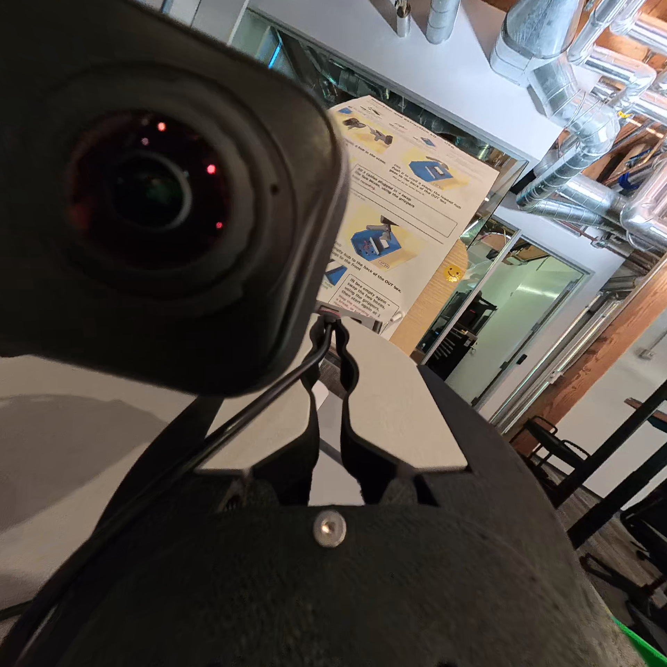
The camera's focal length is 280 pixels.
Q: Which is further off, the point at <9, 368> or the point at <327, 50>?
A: the point at <327, 50>
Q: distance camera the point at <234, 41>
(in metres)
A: 2.7 metres
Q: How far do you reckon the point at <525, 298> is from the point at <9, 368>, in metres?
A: 5.1 metres
